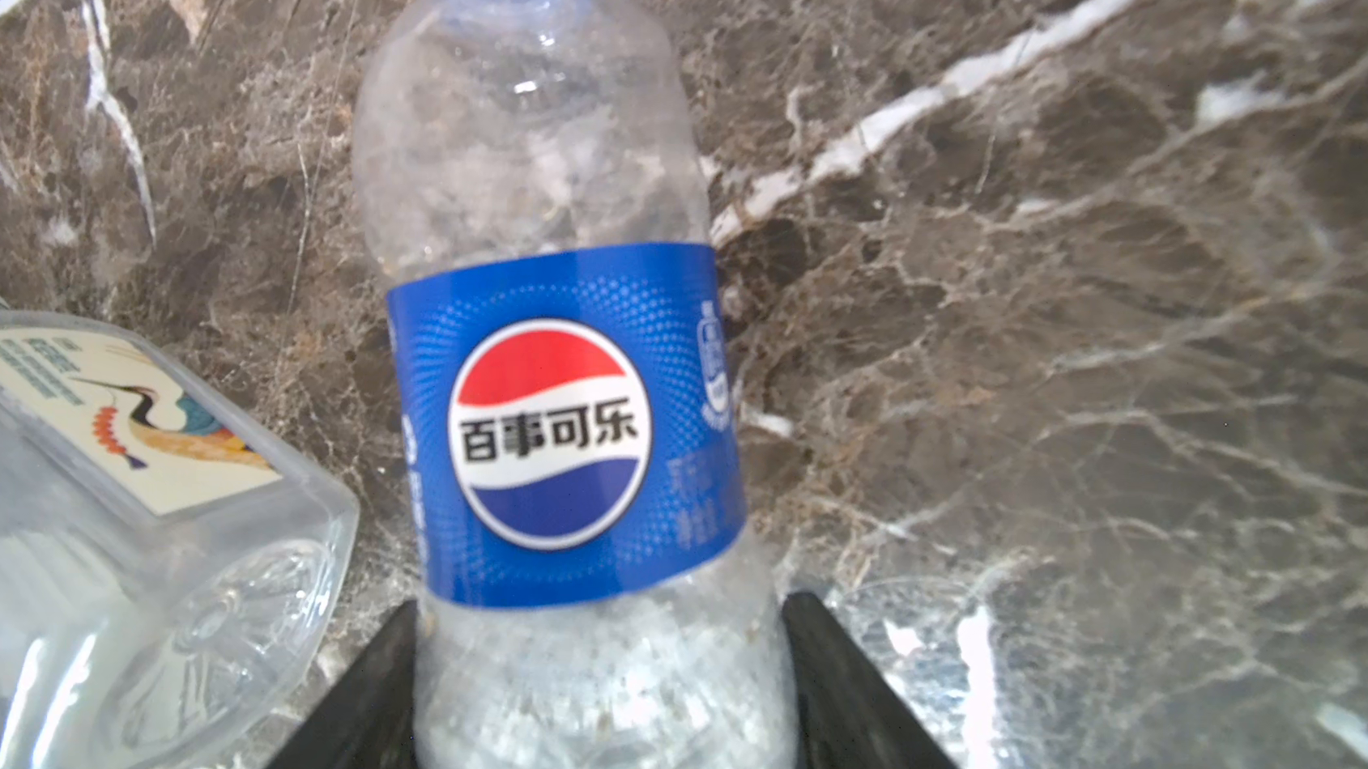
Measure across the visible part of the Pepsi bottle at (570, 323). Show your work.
Physical size ≈ 4.6 cm
Endpoints: (393, 343), (717, 308)
Size in the image = √((717 - 393)² + (343 - 308)²) = 326 px
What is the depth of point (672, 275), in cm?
7.4
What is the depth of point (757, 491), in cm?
11.9
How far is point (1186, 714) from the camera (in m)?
0.101
